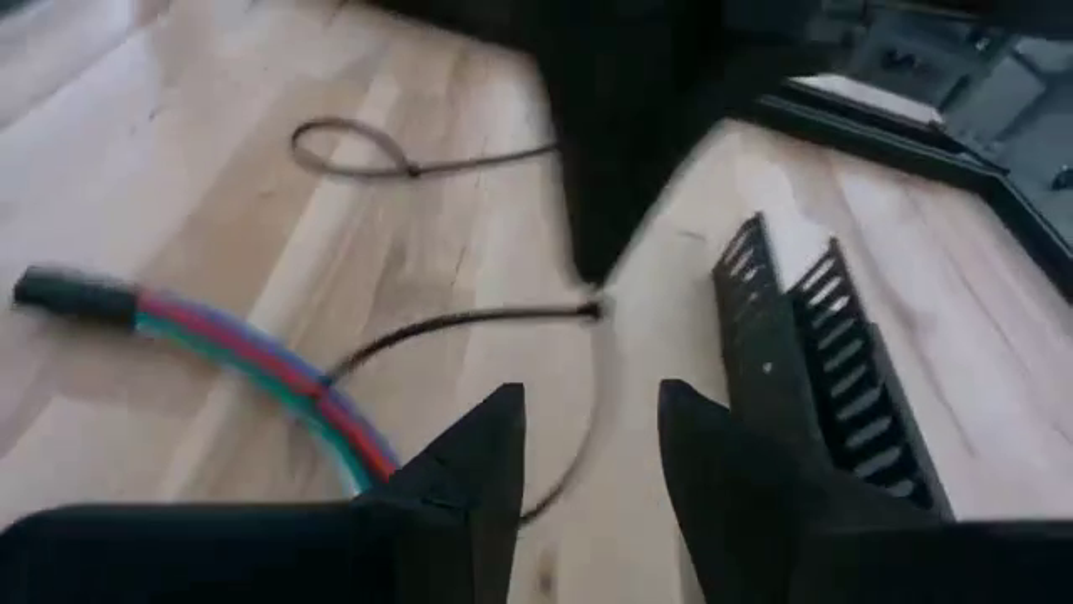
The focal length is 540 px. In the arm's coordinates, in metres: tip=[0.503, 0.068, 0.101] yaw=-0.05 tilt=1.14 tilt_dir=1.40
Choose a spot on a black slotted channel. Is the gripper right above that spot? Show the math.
Black slotted channel: pixel (877, 450)
Where the gripper would land: (496, 565)
Offset right in the image ≈ 0.155 m
Offset up in the image ≈ 0.050 m
Image right, in the arm's axes = (cos(yaw), sin(yaw)) = (cos(-0.05), sin(-0.05)) = (0.999, -0.050)
Image up, in the arm's axes = (-sin(yaw), cos(yaw)) = (0.050, 0.999)
Move = offset right × image right + offset up × image up = 0.155 × (0.999, -0.050) + 0.050 × (0.050, 0.999) = (0.157, 0.042) m
Target = tip + move = (0.503, 0.068) + (0.157, 0.042) = (0.660, 0.110) m
Length of the move = √(0.157² + 0.042²) = 0.163 m
Lined up (within 0.02 m)? 0.163 ≥ 0.02, so no
